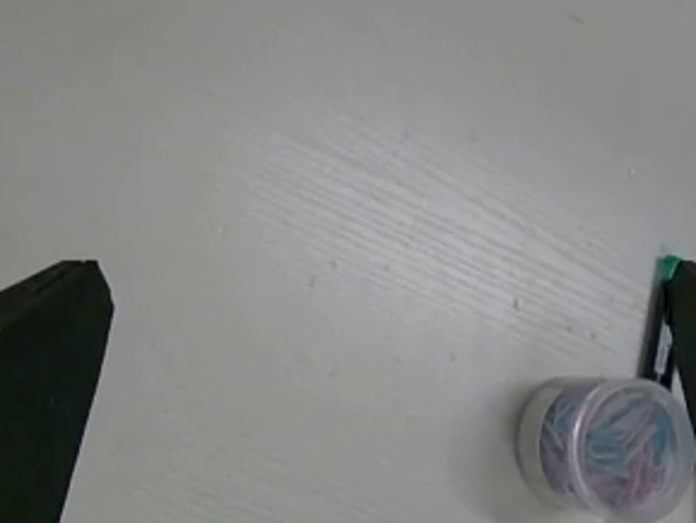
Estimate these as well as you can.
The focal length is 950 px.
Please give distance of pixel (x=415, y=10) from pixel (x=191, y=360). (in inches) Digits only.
7.3
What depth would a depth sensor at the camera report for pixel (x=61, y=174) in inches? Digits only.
14.8
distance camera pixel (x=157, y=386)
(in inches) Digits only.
14.9
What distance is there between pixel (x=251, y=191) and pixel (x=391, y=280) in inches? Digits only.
2.8
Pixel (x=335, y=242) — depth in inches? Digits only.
16.0
